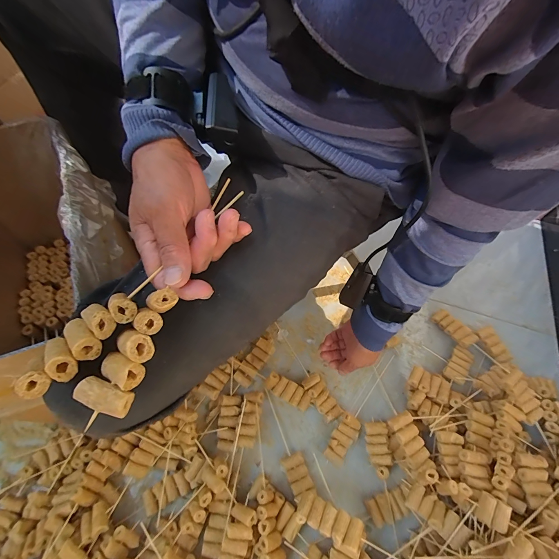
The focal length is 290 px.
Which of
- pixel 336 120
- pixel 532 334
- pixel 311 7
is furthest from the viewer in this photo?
pixel 532 334

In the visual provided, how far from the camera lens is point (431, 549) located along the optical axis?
45.2 cm

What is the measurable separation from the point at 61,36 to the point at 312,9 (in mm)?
395

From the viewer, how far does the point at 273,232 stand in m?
0.286

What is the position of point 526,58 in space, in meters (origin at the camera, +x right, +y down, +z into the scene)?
(0.124, -0.111, 0.147)

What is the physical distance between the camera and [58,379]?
209 mm

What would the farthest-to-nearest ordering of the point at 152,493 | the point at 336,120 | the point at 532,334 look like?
the point at 532,334 → the point at 152,493 → the point at 336,120

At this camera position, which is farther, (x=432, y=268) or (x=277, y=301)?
(x=432, y=268)

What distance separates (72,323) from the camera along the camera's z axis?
0.233 metres

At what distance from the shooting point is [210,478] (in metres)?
0.471

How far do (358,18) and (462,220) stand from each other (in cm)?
19.6

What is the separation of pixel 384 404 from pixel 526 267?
0.545 metres

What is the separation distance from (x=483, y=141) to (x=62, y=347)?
357mm

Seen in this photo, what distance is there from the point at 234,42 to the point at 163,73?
0.071m

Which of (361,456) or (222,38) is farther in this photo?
(361,456)

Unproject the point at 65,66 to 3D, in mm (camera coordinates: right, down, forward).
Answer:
(-294, -291, 401)

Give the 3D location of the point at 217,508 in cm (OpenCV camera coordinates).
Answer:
(-10.0, 37.1, 47.4)

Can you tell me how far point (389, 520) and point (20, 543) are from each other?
0.574 metres

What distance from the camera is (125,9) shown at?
250 millimetres

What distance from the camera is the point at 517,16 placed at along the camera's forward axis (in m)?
0.148

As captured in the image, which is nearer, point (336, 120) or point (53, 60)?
point (336, 120)

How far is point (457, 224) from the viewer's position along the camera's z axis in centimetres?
29.1

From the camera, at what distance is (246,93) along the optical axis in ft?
0.979
